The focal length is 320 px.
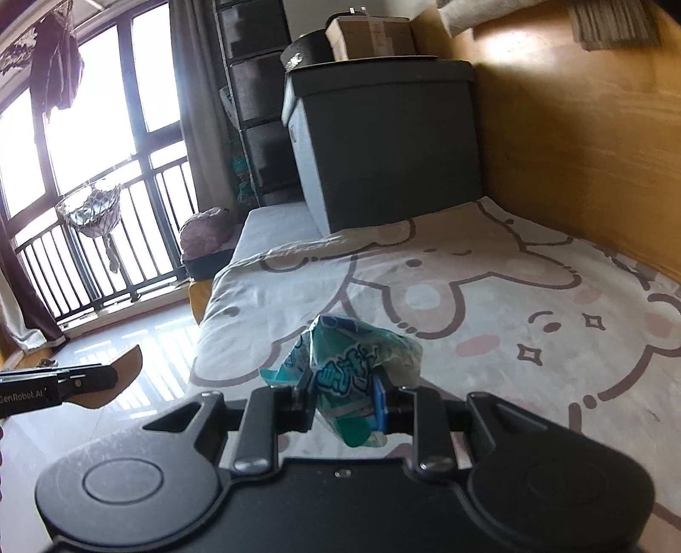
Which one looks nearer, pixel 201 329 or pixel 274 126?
pixel 201 329

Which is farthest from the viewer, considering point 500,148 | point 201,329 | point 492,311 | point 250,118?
point 250,118

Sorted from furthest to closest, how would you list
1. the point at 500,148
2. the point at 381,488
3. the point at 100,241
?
1. the point at 100,241
2. the point at 500,148
3. the point at 381,488

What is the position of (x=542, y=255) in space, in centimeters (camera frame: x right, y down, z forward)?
(29.9, -6.1, 41.9)

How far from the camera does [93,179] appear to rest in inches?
60.38

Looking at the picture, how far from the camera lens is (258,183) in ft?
4.018

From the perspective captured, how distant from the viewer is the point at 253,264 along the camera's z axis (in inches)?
22.21

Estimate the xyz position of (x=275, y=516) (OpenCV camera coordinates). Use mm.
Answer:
(-12, 37, 42)

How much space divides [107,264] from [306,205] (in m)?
1.723

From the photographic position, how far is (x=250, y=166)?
1.184 m

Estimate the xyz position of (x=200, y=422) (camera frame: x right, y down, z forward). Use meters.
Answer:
(-0.037, 0.032, 0.070)

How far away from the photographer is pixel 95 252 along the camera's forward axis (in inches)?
67.78

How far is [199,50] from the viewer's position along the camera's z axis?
124.7 cm

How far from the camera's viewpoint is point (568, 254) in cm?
39.0

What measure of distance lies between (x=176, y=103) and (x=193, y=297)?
4.141ft

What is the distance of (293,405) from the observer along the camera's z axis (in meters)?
0.095

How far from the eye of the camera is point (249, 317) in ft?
1.412

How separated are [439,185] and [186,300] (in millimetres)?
1884

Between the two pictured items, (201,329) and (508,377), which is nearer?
(508,377)

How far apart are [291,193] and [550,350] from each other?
1186 mm

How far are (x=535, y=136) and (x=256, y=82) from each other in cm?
108.2

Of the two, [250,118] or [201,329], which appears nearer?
[201,329]

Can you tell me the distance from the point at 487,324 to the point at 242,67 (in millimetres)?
1293
